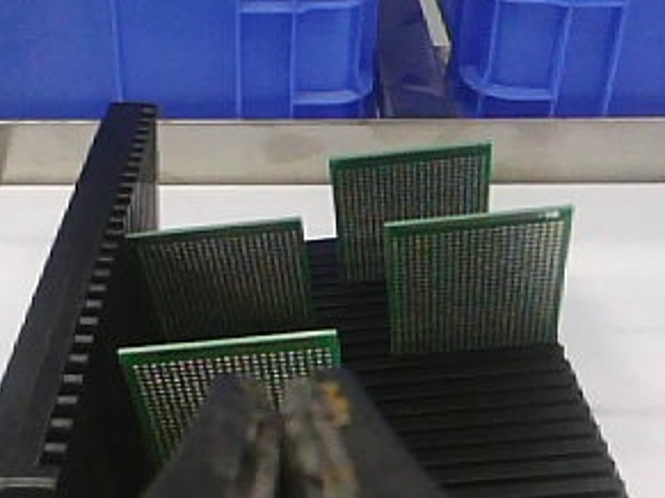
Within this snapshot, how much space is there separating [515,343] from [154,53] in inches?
10.46

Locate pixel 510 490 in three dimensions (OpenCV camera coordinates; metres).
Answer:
(0.054, 0.074, 0.354)

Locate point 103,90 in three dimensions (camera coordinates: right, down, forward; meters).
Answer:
(-0.122, -0.085, 0.592)

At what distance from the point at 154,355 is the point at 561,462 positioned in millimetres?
140

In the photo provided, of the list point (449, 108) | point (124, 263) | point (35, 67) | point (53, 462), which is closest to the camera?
point (53, 462)

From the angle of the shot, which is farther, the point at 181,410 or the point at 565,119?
the point at 565,119

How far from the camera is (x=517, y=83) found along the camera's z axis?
61.2cm

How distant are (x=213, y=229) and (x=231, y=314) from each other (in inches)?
1.76

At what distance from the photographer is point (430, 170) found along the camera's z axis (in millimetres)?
417

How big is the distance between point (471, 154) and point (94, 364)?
17.4 cm

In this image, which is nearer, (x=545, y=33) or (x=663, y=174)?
(x=545, y=33)

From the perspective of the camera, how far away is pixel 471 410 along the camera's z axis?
38.9 cm

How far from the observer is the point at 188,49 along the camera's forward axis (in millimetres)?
581

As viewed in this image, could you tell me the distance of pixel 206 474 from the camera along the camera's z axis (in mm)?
91

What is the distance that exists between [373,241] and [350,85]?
0.597ft

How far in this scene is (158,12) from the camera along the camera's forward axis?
0.57 metres

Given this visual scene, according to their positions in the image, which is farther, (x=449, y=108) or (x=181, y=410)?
(x=449, y=108)

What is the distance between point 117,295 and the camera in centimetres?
34.2

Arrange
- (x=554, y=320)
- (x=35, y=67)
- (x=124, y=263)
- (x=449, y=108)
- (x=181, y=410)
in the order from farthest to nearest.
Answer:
(x=449, y=108), (x=35, y=67), (x=554, y=320), (x=124, y=263), (x=181, y=410)

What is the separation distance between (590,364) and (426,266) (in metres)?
0.12

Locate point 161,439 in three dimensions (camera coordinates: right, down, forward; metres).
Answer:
(-0.050, 0.055, 0.327)

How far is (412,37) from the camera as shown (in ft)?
2.26

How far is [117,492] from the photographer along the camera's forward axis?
30.9 cm
